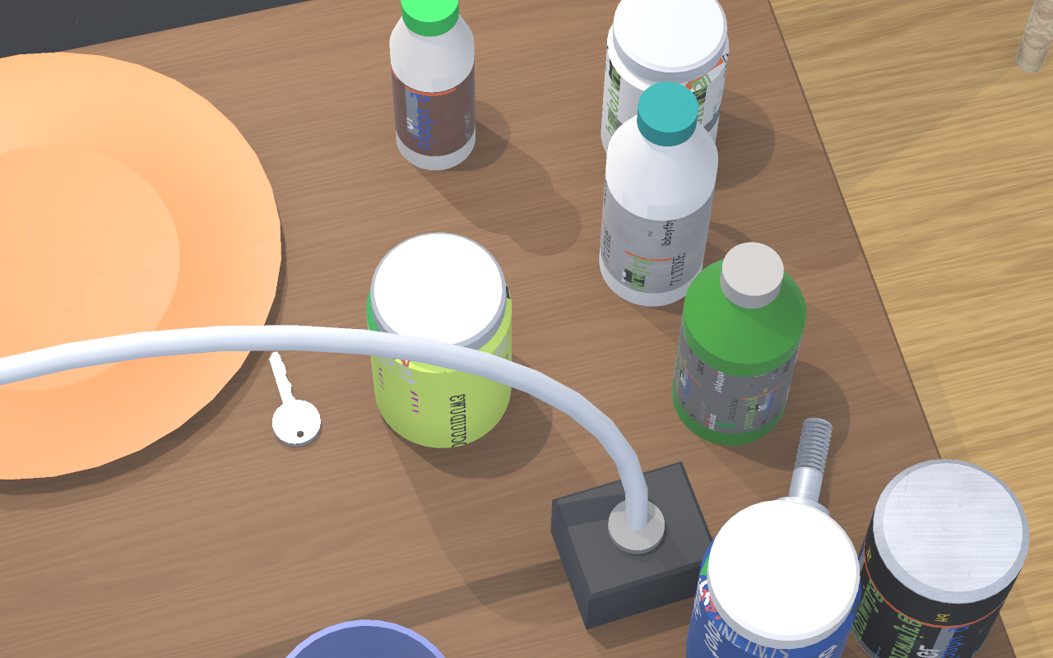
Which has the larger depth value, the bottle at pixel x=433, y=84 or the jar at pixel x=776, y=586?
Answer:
The bottle.
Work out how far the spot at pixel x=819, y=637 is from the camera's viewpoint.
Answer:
3.6 feet.
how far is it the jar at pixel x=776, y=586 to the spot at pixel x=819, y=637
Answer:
0.1 feet.
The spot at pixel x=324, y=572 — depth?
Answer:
4.0 feet.
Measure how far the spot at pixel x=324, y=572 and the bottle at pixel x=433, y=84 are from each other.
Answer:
0.9 feet.
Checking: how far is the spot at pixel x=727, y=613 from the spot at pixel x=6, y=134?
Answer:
1.7 feet.
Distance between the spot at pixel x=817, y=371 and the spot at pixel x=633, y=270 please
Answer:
0.4 feet.
